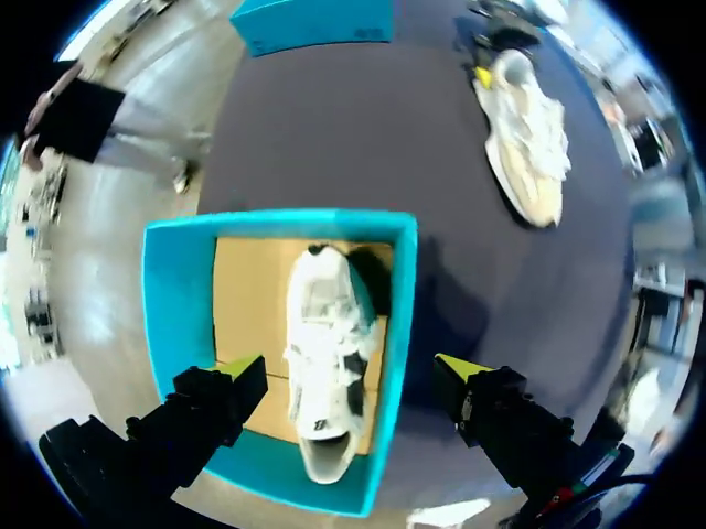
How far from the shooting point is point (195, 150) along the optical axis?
1.103 meters

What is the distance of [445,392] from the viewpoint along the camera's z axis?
9.1cm

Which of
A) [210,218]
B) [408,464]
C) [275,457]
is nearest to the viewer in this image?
[210,218]

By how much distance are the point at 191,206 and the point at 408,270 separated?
1508 millimetres

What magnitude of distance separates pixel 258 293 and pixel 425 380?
0.275 meters

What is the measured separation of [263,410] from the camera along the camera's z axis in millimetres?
328

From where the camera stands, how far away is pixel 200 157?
115.8 centimetres

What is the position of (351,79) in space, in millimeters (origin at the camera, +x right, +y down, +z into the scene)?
(1, -325, 301)

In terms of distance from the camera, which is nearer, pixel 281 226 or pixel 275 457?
pixel 281 226

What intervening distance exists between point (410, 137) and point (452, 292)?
231 mm

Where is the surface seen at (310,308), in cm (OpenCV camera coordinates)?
(-4.2, 3.9, 23.8)

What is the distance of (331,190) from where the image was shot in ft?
1.015

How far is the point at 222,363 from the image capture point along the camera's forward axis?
0.333 m

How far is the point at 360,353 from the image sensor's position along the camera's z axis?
25.0cm

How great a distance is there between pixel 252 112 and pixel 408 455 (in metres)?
0.673

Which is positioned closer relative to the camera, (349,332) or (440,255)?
(349,332)

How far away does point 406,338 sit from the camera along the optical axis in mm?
168

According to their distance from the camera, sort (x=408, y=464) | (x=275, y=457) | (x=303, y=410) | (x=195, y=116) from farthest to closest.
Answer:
(x=195, y=116)
(x=408, y=464)
(x=275, y=457)
(x=303, y=410)

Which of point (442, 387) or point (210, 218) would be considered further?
point (210, 218)

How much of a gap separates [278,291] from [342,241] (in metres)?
0.114

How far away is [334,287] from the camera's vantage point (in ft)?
0.788

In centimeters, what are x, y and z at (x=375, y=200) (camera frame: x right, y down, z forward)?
(3.3, -9.4, 30.3)

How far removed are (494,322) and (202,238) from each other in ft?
1.471
